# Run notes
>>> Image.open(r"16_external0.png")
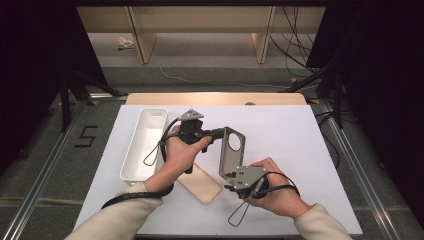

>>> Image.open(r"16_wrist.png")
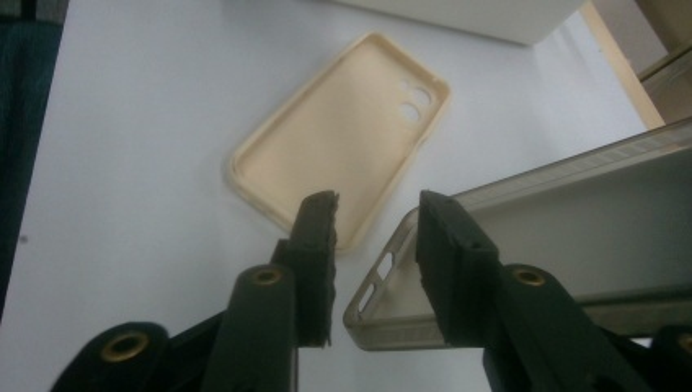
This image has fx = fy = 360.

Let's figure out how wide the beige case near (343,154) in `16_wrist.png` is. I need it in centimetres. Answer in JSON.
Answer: {"answer_cm": 8.1}
